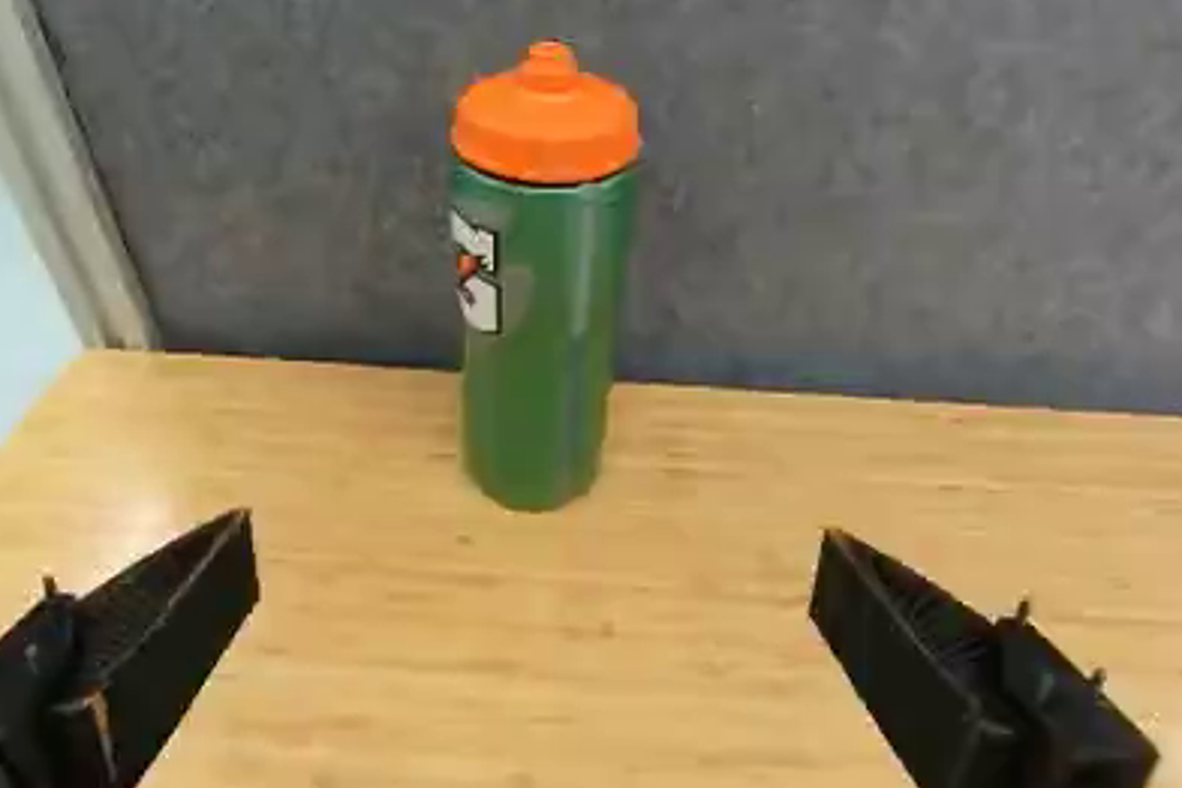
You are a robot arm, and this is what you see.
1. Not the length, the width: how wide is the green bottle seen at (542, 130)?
2.6 inches
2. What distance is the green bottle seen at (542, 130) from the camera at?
9.8 inches
